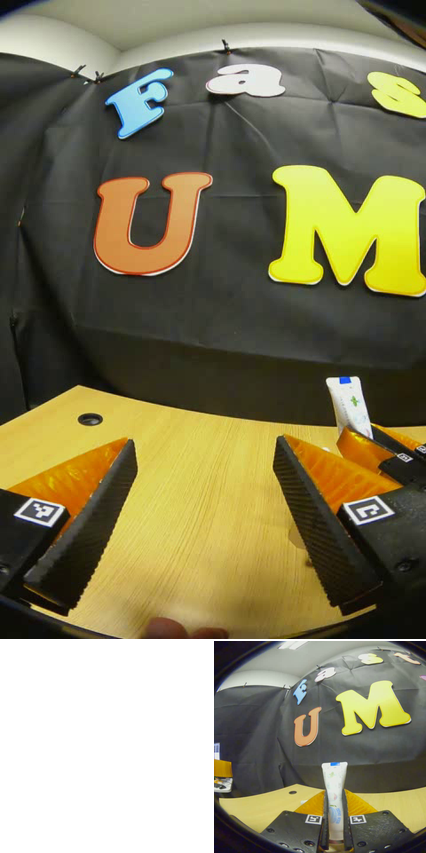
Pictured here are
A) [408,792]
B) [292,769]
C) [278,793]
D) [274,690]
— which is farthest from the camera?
[274,690]

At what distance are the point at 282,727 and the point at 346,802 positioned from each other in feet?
3.318

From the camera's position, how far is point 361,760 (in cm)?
38.3

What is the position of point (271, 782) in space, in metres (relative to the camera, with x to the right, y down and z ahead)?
(-0.547, 0.423, 0.865)

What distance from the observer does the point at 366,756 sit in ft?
1.209

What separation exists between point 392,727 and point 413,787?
308 millimetres

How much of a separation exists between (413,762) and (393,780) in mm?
124

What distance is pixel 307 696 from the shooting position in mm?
729

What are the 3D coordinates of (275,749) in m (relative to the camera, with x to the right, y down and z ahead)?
(-0.502, 0.028, 0.985)

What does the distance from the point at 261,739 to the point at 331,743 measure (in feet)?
2.625

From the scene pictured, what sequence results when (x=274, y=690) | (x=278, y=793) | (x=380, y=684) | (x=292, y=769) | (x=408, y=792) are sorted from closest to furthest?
(x=408, y=792)
(x=380, y=684)
(x=278, y=793)
(x=292, y=769)
(x=274, y=690)

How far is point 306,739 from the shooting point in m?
0.669

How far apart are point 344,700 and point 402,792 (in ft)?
1.937

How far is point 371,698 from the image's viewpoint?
0.357 m

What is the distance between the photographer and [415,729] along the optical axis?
215mm

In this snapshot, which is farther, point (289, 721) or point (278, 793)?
point (289, 721)

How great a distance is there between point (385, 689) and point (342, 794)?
1.740 feet

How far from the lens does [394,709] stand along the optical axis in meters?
0.282

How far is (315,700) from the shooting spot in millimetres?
653

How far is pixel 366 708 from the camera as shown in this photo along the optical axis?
14.69 inches

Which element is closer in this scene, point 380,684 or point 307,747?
point 380,684

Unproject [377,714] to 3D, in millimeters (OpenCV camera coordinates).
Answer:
(247, -171, 343)

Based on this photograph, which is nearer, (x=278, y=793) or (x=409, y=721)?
(x=409, y=721)
